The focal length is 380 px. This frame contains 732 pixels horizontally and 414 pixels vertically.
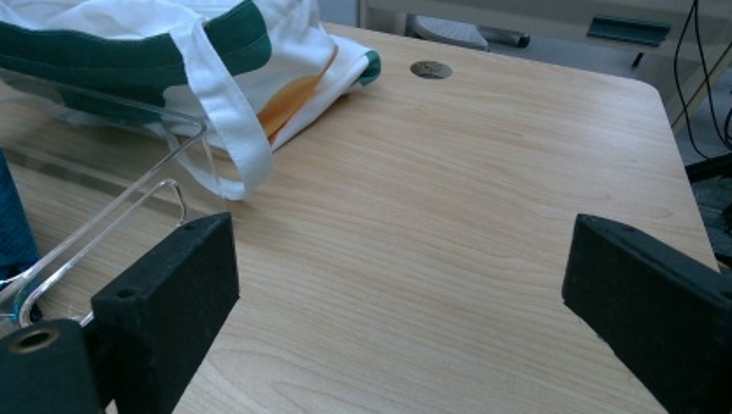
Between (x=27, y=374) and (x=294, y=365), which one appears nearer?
(x=27, y=374)

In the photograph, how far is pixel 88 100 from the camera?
28.9 centimetres

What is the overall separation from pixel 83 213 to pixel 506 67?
1.475 feet

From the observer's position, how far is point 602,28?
1209mm

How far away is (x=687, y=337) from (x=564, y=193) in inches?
10.12

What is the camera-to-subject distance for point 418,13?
1.436 meters

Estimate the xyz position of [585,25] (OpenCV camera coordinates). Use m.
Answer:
(0.711, -0.589, 1.223)

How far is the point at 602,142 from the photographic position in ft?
1.151

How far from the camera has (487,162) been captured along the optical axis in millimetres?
324

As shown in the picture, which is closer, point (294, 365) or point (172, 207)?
point (294, 365)

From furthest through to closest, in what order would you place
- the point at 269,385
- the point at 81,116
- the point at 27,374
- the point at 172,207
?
1. the point at 81,116
2. the point at 172,207
3. the point at 269,385
4. the point at 27,374

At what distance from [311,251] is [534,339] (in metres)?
0.142

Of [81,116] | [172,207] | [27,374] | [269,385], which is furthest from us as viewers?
[81,116]

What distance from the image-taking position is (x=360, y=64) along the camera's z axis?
36.2 centimetres

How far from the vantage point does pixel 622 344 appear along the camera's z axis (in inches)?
3.17

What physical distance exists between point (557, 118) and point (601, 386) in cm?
26.6

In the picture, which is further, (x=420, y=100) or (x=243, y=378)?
(x=420, y=100)

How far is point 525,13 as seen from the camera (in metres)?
1.279

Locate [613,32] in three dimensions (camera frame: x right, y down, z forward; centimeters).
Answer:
(78.9, -55.7, 120.2)

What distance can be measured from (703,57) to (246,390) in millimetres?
1533

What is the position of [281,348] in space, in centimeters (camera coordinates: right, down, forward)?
(-4.5, 7.5, 20.3)

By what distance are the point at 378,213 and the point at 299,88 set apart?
0.130 metres

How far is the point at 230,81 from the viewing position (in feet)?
0.697
